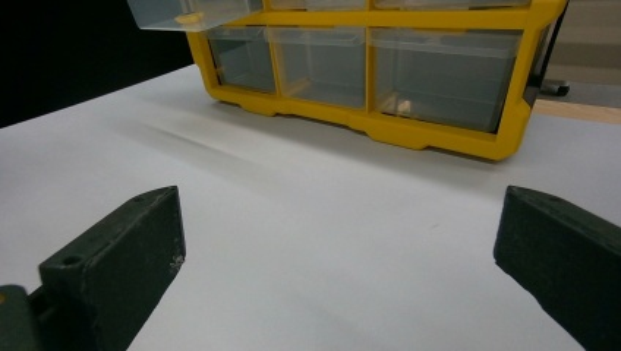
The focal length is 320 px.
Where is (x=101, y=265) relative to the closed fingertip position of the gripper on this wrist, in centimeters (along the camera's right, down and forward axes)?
(-4.9, 1.1, -5.1)

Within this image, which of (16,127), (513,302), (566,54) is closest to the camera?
(513,302)

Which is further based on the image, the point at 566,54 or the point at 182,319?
the point at 566,54

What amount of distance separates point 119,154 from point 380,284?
0.330 m

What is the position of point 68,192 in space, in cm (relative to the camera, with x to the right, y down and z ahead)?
(-23.6, 1.7, 30.8)

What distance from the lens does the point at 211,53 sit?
17.03 inches

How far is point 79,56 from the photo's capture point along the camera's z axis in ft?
3.283

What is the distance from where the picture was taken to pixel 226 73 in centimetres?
43.8

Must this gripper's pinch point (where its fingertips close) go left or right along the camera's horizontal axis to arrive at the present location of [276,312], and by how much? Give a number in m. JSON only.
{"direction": "left", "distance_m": 0.028}

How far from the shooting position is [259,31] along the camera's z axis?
348mm

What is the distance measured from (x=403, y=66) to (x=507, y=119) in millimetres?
96

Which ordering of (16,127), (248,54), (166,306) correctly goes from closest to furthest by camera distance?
(166,306) < (248,54) < (16,127)

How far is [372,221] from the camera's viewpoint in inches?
8.98

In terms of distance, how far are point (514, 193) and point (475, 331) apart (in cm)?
10.9

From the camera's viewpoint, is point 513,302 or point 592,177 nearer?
point 513,302

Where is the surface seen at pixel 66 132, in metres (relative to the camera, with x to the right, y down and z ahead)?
(-0.341, -0.061, 0.443)

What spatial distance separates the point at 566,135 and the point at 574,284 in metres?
0.300

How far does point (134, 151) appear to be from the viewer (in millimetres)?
367

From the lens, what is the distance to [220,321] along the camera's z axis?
0.176 m

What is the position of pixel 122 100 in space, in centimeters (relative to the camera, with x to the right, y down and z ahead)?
(-32.0, -12.9, 54.0)

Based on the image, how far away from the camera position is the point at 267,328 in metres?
0.169

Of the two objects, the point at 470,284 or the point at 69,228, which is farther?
the point at 69,228

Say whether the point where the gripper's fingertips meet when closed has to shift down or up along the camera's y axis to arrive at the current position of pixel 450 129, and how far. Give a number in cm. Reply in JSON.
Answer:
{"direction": "up", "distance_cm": 4.7}

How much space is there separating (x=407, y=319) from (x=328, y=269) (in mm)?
54

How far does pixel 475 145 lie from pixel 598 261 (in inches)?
8.89

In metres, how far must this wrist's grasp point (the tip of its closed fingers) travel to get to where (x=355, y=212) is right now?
0.130

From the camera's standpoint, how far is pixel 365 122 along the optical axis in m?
0.322
